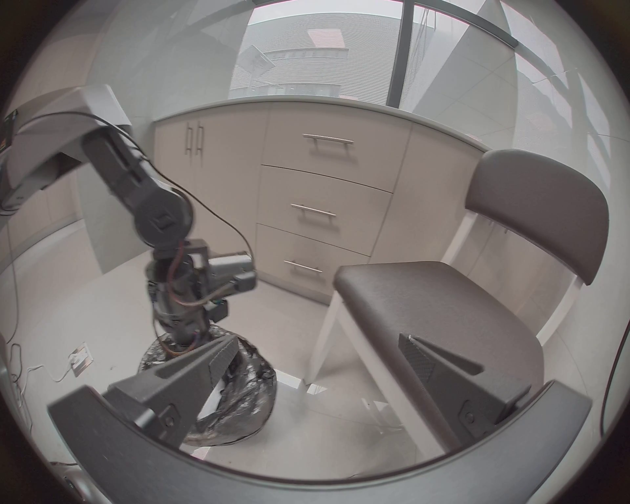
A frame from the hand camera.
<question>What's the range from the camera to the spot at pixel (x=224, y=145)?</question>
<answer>54.5 centimeters.</answer>
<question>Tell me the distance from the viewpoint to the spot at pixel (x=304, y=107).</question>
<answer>42.4 centimeters.</answer>
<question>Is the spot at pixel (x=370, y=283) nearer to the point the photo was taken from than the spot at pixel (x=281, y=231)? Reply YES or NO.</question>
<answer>YES.</answer>
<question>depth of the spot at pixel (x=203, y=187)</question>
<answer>65.3 centimeters.</answer>
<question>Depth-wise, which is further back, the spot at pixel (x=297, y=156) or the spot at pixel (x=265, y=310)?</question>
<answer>The spot at pixel (x=265, y=310).</answer>
